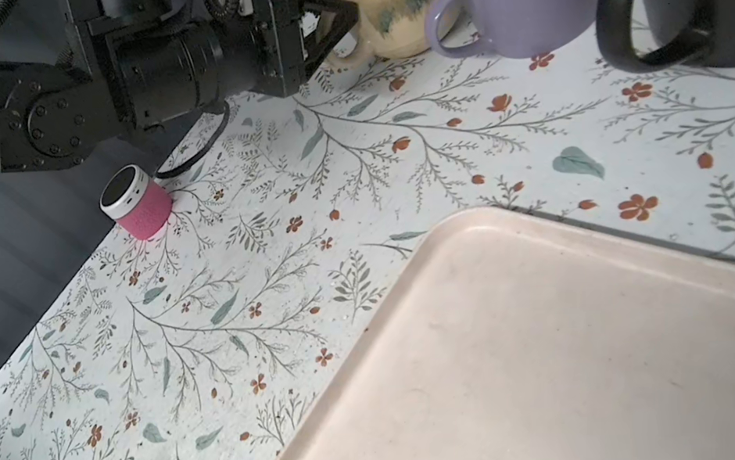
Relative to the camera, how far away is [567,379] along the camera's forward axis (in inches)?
11.16

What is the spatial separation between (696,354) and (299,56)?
269 millimetres

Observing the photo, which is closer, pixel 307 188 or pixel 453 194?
pixel 453 194

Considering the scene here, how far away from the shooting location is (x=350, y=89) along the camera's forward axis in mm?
518

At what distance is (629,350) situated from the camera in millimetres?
281

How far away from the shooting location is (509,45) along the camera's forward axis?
41.6 cm

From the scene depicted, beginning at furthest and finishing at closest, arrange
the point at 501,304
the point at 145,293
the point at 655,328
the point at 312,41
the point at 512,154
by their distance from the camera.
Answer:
the point at 145,293 > the point at 312,41 > the point at 512,154 > the point at 501,304 > the point at 655,328

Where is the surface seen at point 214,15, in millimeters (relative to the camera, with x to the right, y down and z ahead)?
(-108, -140, 356)

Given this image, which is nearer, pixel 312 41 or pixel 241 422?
pixel 241 422

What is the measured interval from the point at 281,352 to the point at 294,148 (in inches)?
8.27

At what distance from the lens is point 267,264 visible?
0.437 metres

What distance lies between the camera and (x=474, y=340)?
31.5cm

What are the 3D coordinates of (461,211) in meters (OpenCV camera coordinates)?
(0.054, -0.011, 0.360)

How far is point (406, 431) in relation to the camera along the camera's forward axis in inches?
11.82

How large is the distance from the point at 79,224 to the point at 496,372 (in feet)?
1.909

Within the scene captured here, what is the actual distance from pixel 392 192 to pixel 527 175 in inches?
3.68

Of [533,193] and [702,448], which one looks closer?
[702,448]

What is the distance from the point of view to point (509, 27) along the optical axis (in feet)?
1.309

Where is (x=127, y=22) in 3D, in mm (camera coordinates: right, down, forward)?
(-147, -120, 300)

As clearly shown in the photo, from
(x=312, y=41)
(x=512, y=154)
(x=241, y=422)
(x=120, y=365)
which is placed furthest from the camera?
(x=120, y=365)

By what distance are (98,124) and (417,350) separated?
0.772 feet

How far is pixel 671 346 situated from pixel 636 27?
21.3 cm

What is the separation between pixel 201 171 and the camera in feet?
1.894
